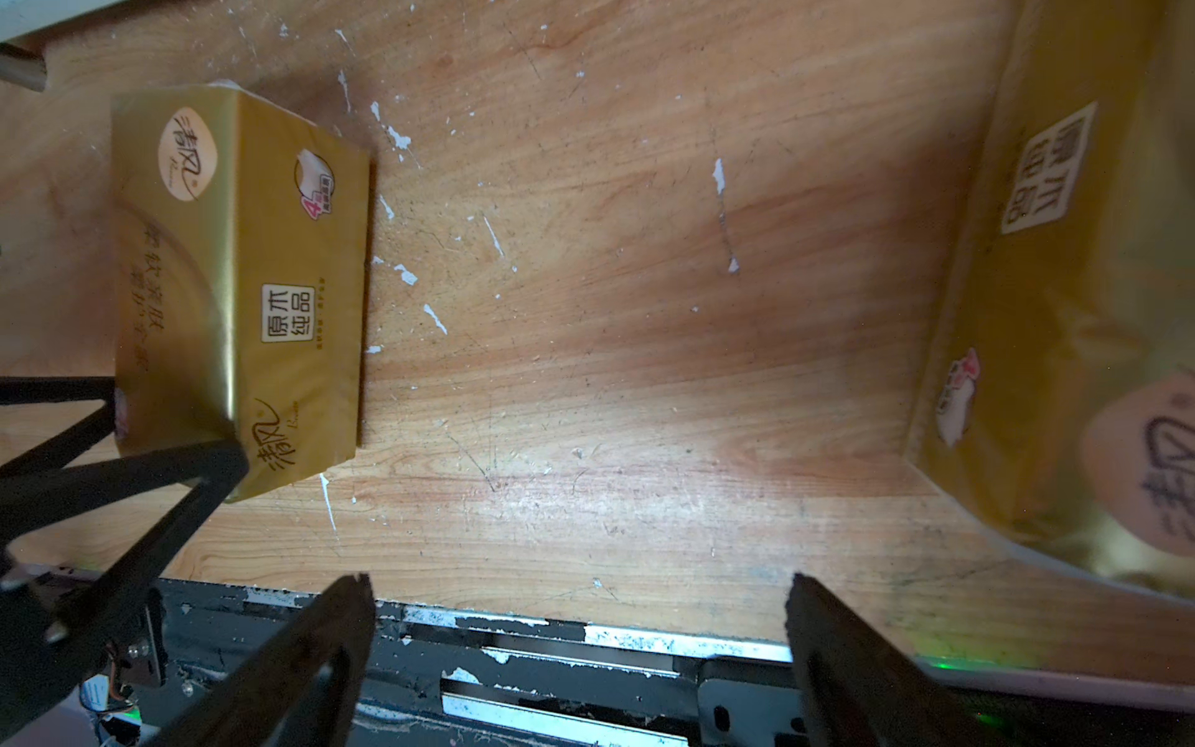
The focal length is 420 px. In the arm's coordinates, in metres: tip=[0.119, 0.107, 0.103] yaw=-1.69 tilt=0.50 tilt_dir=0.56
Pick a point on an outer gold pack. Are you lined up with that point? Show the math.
Outer gold pack: pixel (243, 190)
Where the gripper would land: (657, 468)
Gap right in the picture: about -0.154 m
Gap up in the picture: about 0.107 m
Picture right, in the arm's axes = (cos(yaw), sin(yaw)) = (cos(-1.69), sin(-1.69)) = (-0.119, -0.993)
Picture up, in the arm's axes = (-sin(yaw), cos(yaw)) = (0.993, -0.119)
Move = gap right * picture right + gap up * picture up = -0.154 * (-0.119, -0.993) + 0.107 * (0.993, -0.119) = (0.125, 0.140) m
New position = tip + move = (0.119, 0.107) + (0.125, 0.140) = (0.244, 0.247) m
Length of the move = sqrt(0.125^2 + 0.140^2) = 0.188 m
Lined up (within 0.02 m)? 0.188 >= 0.02, so no
